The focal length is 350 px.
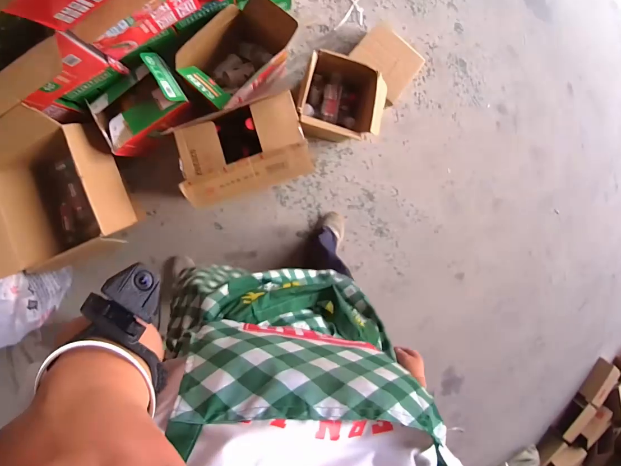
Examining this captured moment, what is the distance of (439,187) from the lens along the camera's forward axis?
1.308 m

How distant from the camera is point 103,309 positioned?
0.538ft

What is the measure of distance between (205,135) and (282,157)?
0.228m

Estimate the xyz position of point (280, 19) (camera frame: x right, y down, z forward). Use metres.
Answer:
(-0.061, -0.586, 0.827)

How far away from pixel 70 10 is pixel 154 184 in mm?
810

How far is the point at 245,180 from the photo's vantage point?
0.896m

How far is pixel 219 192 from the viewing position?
90.6cm

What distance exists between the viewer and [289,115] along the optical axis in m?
0.890

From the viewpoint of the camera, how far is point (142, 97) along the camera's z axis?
98.6 cm

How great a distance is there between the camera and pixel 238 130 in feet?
3.090

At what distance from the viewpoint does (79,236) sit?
1131 mm

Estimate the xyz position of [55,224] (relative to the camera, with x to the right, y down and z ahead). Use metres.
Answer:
(-0.977, -0.009, 1.077)

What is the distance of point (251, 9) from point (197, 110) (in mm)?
348

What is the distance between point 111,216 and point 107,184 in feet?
0.340

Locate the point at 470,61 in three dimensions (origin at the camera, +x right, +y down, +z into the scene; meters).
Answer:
(0.722, -0.690, 1.236)

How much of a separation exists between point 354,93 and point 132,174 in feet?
2.803

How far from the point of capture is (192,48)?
0.835m

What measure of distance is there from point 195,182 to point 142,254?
563 millimetres
